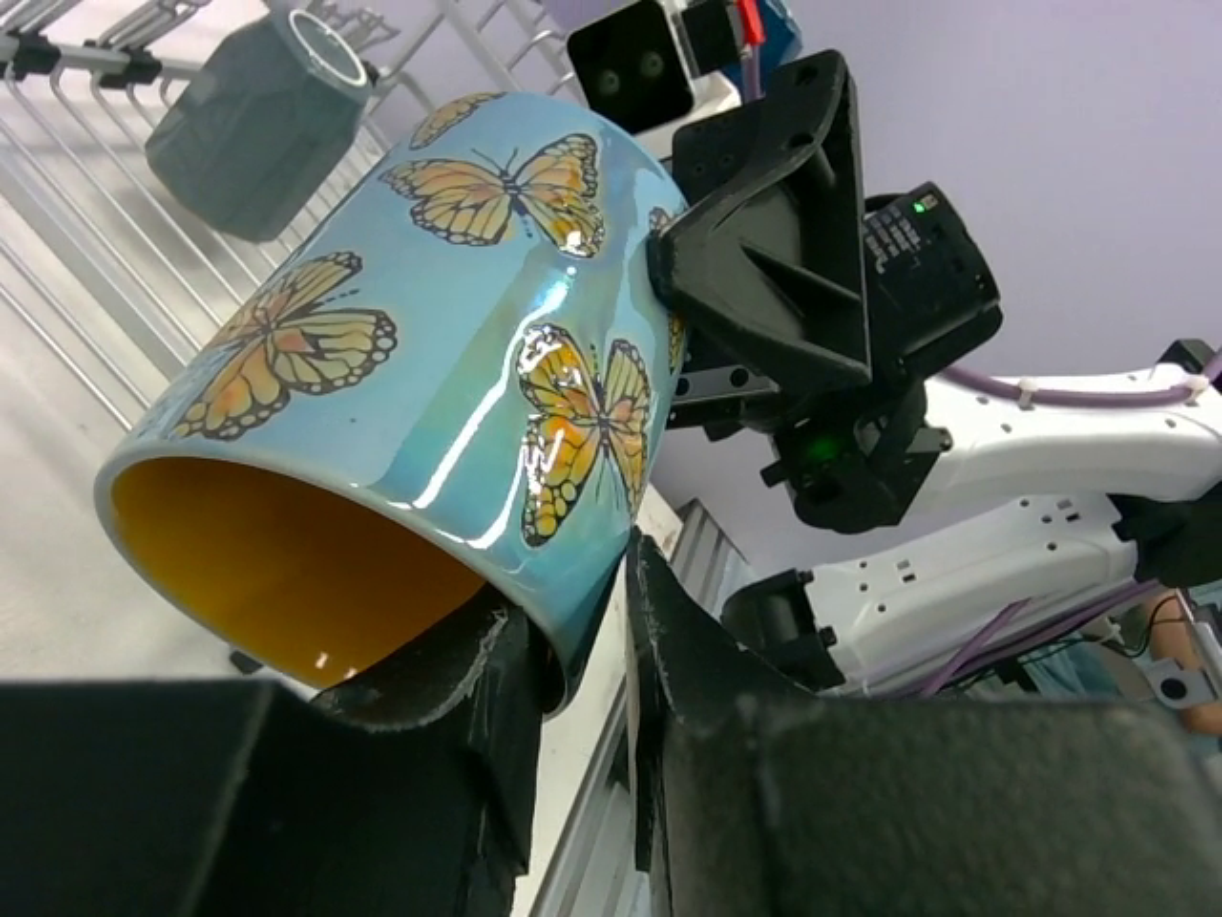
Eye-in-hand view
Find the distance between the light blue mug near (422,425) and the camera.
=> 11.1 centimeters
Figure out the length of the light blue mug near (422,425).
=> 13.6 centimeters
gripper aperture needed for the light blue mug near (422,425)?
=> 8.0 centimeters
